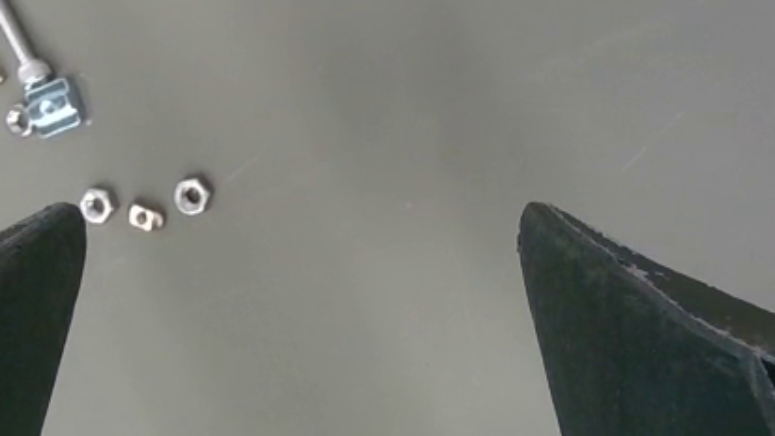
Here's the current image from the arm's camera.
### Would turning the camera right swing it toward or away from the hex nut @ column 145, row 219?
away from

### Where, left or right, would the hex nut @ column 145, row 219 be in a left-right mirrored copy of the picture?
right

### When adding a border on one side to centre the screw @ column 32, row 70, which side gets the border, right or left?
left

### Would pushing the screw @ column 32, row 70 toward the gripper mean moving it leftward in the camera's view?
no

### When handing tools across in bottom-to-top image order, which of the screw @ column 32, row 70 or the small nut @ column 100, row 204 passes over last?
the screw

